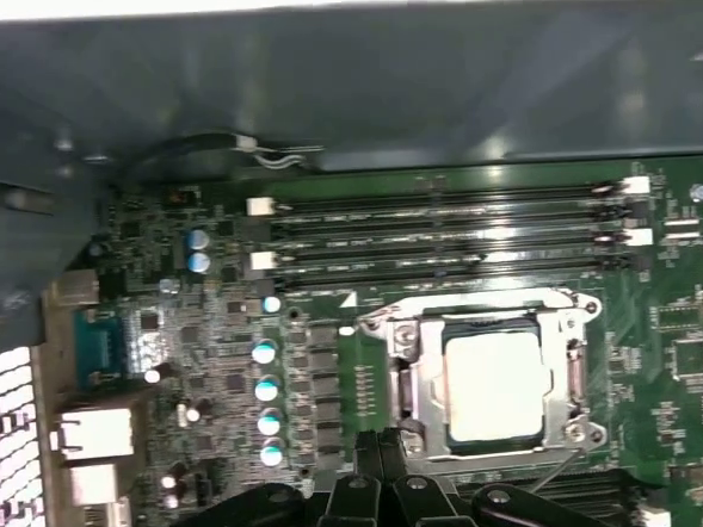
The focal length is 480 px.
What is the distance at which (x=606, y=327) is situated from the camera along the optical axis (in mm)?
205

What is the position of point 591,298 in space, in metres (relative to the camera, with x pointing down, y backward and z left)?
(0.015, -0.203, -0.103)

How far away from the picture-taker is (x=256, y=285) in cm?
17.6

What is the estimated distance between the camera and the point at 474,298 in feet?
0.655

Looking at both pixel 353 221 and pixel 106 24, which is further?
pixel 353 221

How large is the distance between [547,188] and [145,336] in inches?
7.02

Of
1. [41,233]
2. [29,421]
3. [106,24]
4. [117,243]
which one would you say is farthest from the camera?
[117,243]

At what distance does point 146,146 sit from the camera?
0.134 m

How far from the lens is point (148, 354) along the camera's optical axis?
7.59 inches

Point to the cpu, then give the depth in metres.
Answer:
(497, 385), 0.193 metres

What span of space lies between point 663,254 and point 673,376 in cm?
5.4

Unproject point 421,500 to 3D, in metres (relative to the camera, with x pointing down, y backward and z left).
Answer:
(0.049, -0.097, -0.015)

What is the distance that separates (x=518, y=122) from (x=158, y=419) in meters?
0.176

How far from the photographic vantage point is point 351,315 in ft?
0.648

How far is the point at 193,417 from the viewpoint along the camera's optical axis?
0.600ft

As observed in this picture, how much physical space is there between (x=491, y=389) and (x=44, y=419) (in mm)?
164

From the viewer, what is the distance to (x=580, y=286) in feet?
0.668

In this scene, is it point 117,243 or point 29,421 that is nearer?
point 29,421
